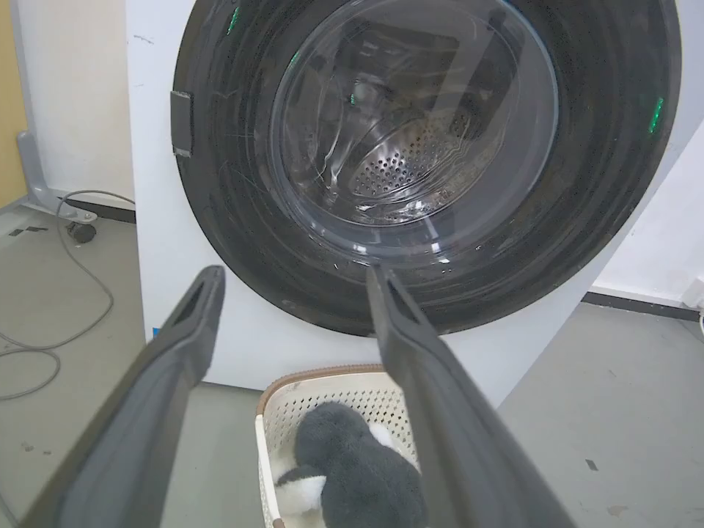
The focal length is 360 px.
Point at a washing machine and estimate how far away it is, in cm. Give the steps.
Position in the image: (425, 136)
Edges: (137, 202), (644, 202)
Span in the image = 644 − 137 = 507 px
True span ≈ 57.0 cm
Depth = focal length × true span / span in the image = 360 × 57.0 / 507 = 40.5 cm
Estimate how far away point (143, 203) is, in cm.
44.7
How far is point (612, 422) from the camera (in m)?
0.738
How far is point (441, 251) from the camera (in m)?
0.474
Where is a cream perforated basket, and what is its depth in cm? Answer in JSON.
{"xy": [356, 386], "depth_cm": 56.0}
